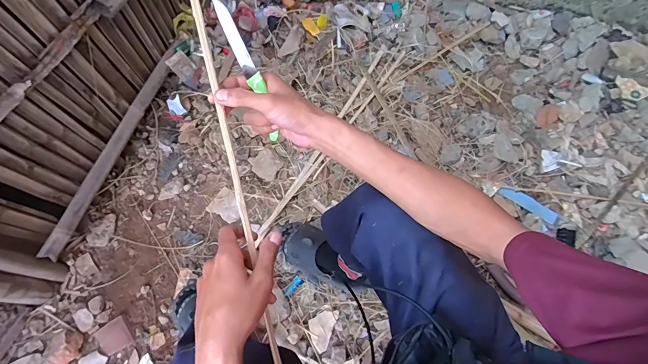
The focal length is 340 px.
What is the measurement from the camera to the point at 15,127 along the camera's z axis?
2.726ft

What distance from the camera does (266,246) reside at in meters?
0.399

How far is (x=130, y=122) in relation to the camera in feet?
3.747

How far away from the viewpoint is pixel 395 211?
479mm

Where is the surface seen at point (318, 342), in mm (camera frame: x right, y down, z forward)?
(-14, 447, 946)

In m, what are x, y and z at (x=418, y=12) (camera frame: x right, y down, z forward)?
(0.383, -0.689, 1.381)

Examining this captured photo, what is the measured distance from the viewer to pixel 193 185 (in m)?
1.130

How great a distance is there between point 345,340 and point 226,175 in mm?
634

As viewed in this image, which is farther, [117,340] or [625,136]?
[625,136]

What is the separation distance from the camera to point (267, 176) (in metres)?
1.124

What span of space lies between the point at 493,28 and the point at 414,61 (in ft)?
1.320

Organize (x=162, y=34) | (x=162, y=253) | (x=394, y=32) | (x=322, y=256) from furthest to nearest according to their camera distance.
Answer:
(x=394, y=32), (x=162, y=34), (x=162, y=253), (x=322, y=256)

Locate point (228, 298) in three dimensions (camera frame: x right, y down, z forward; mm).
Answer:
(-95, 116, 339)

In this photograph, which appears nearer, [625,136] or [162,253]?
[162,253]

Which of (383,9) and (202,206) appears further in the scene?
(383,9)

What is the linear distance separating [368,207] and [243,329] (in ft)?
0.819

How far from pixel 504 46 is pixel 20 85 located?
1588mm

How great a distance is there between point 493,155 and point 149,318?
120.1cm

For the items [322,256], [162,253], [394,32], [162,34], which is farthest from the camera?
[394,32]

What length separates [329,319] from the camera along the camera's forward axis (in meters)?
0.962

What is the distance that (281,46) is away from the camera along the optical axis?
4.252 feet

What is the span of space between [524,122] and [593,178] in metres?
0.286

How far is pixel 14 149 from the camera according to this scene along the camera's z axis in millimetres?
839
